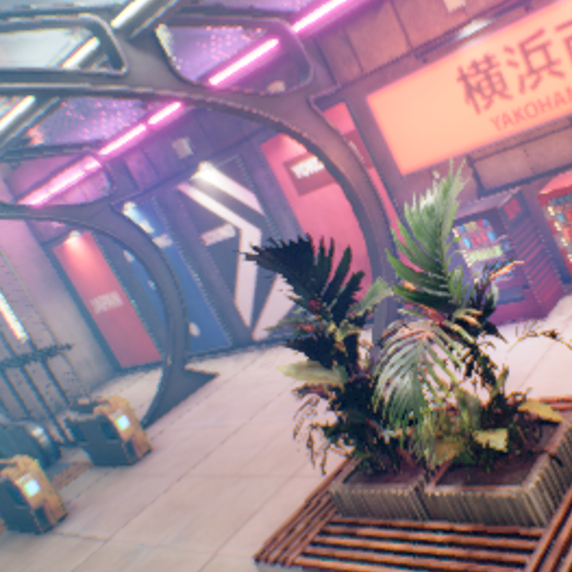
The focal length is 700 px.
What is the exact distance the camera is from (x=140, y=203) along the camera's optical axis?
19.2 m

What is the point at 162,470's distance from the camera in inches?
534

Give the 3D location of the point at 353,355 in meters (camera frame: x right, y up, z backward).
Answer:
(0.72, -0.68, -7.02)

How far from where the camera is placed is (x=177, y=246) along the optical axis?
18.7 metres

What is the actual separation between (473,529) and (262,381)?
9917mm

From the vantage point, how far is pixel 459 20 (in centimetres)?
1057

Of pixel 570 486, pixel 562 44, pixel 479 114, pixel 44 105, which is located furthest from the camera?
pixel 44 105

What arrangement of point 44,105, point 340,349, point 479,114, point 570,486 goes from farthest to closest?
point 44,105, point 479,114, point 340,349, point 570,486

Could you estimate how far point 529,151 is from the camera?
10.8 metres

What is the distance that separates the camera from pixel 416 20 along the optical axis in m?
11.1

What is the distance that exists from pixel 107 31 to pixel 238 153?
627 cm

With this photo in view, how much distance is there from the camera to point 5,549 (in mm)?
13944

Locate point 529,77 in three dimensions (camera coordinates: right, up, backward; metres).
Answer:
(3.72, 3.19, -9.95)

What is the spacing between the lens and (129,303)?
2176 centimetres

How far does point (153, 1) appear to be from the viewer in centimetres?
924

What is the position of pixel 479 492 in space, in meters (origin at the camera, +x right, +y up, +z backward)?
(1.69, -1.77, -5.87)

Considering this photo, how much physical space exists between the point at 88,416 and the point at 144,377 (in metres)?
6.98

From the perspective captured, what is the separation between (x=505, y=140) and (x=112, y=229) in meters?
9.81

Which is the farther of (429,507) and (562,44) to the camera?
(562,44)

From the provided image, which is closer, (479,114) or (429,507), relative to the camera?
(429,507)

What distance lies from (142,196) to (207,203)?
269cm

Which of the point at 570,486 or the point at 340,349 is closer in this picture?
the point at 570,486

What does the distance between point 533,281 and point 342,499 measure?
5396 mm
